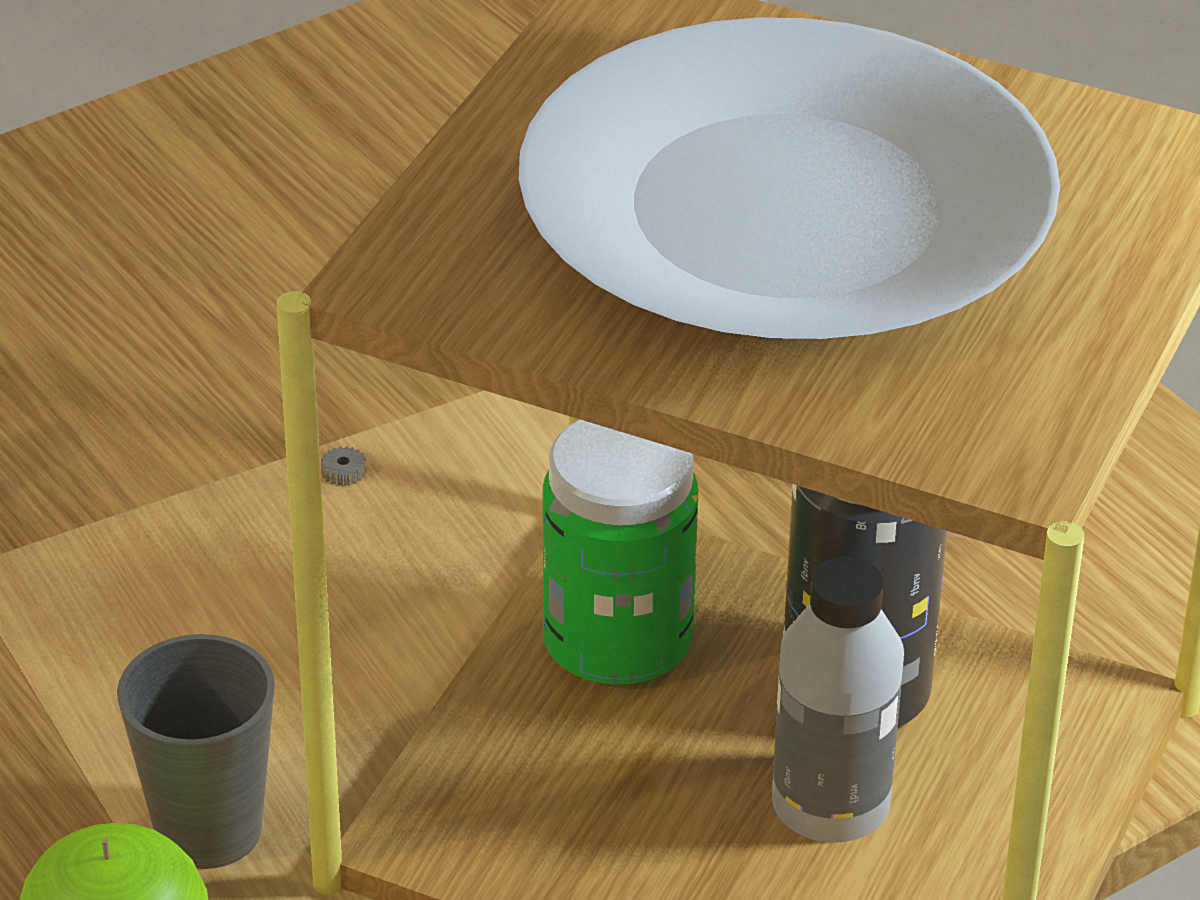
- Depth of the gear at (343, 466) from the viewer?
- Roughly 1.75 m.
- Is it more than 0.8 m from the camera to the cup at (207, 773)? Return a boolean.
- True
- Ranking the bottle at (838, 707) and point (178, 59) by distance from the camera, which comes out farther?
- Point (178, 59).
